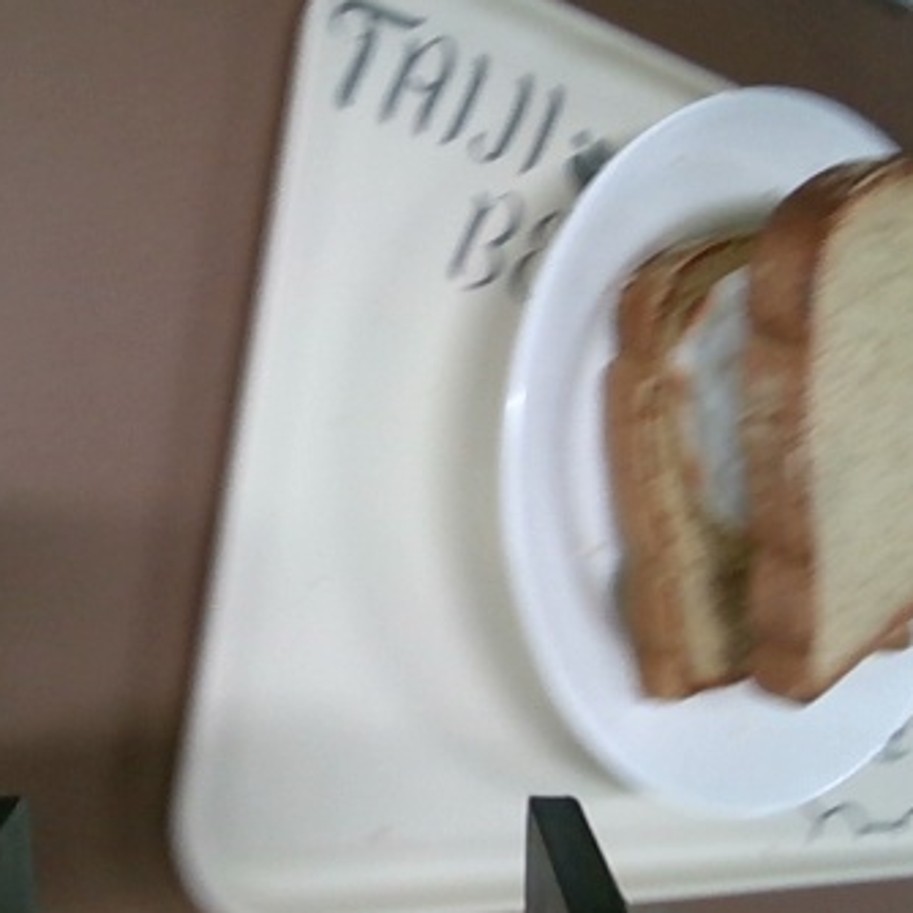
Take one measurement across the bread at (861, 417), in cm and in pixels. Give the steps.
Real span: about 14.2 cm
Edges: (861, 164), (861, 658)
Span in the image = 658 - 164 = 494 px
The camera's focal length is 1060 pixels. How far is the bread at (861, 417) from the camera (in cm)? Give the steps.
Depth = focal length * real span / span in the image = 1060 * 14.2 / 494 = 30.5 cm
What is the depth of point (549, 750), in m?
0.325
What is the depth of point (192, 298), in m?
0.264
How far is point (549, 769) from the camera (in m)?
0.325
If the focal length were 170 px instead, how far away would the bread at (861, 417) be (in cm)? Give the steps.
Depth = focal length * real span / span in the image = 170 * 14.2 / 494 = 4.9 cm
